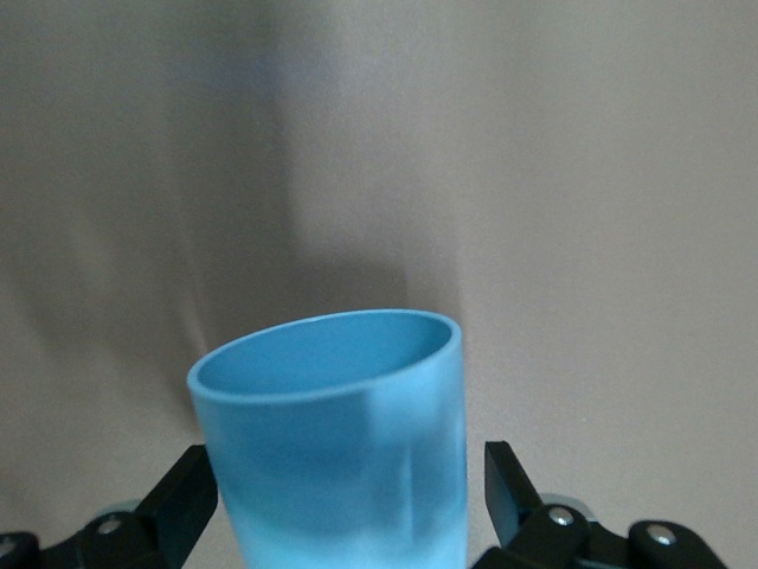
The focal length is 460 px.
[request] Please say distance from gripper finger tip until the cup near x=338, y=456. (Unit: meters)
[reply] 0.056 meters
